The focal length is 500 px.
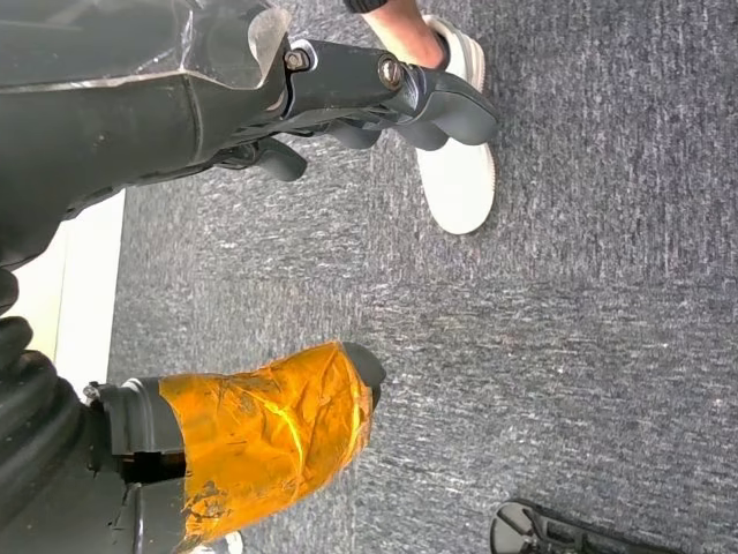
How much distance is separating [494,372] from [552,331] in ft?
0.285

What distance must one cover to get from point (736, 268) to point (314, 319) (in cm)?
55.8

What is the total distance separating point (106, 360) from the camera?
1.382m

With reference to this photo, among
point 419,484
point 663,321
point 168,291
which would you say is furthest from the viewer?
point 168,291

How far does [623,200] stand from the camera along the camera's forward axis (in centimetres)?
52.5

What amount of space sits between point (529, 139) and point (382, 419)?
41.8 cm

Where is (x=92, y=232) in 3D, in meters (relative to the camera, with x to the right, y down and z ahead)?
(-0.742, -0.119, 1.315)

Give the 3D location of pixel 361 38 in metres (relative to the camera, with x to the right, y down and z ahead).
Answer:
(-0.012, -0.379, 0.785)

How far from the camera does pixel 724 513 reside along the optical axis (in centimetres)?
45.4

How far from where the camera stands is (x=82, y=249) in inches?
51.57

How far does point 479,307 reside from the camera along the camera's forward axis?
621 millimetres

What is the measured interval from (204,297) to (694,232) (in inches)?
34.01

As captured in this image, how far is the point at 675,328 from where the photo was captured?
1.600 ft

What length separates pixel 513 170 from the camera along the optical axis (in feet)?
1.987

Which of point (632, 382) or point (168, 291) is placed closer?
point (632, 382)

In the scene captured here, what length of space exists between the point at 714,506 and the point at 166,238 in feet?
3.568

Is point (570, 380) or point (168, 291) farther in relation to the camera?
point (168, 291)

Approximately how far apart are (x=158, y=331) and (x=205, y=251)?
25.1cm

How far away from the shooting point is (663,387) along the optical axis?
0.491m

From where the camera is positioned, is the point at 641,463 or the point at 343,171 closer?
the point at 641,463

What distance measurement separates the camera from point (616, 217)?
20.80 inches

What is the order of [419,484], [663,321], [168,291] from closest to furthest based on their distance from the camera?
[663,321], [419,484], [168,291]

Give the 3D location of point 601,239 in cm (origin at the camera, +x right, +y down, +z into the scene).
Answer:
(25.0, -4.0, 53.6)
